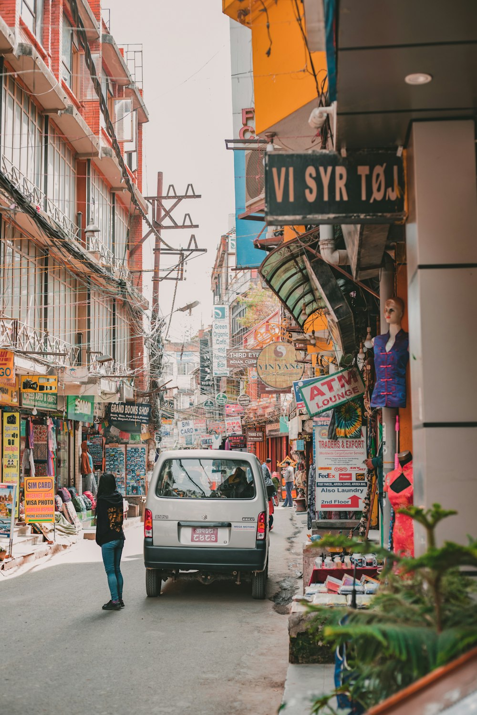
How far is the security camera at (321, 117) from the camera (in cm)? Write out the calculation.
Endpoints: (330, 106), (314, 128)
Physical size ~ 22.9 cm
Size in pixels = sqrt((330 - 314)**2 + (128 - 106)**2) = 27 px
Focal length ~ 730 px
Distance = focal length * physical size / size in pixels = 730 * 22.9 / 27 = 619.1 cm
